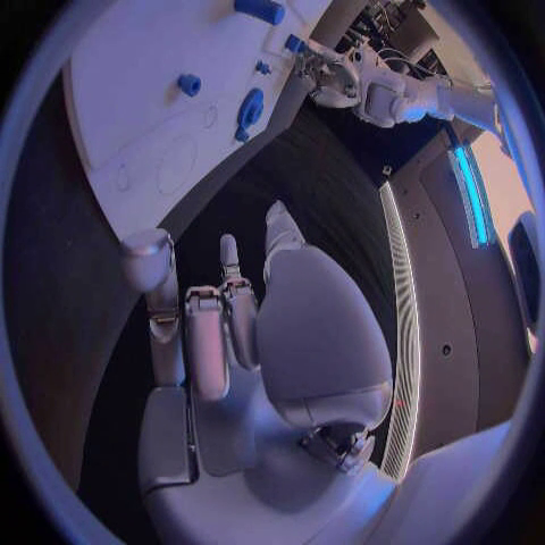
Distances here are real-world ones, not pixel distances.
<question>Quick check: how far is the spot at (328, 223) from the spot at (396, 300)?</question>
<answer>Approx. 0.931 metres</answer>
<question>Is the spot at (395, 174) further away from the camera than the spot at (328, 223)?</question>
<answer>Yes</answer>
<question>What is the distance between the spot at (393, 334) and the spot at (395, 174), measured point to point?</question>
<answer>Approx. 2.386 metres</answer>
<question>0.5 metres — is the spot at (396, 300) closer than that to the camera?</question>
<answer>No</answer>
<question>is the spot at (393, 334) behind the spot at (370, 224) depth-wise</question>
<answer>No</answer>
